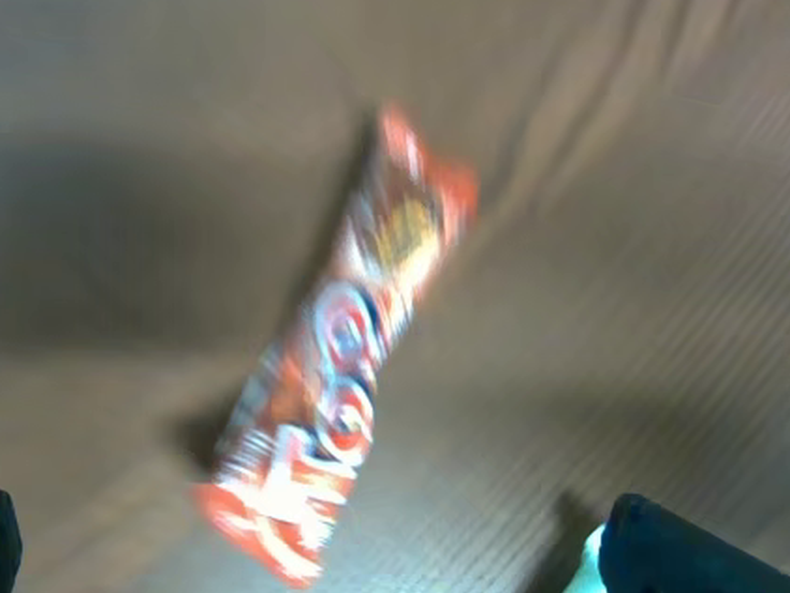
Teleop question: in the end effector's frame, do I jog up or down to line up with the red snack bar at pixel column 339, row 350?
down
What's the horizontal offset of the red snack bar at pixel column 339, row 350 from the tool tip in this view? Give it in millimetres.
13 mm to the right
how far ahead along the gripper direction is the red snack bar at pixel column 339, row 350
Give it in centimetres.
13.3 cm
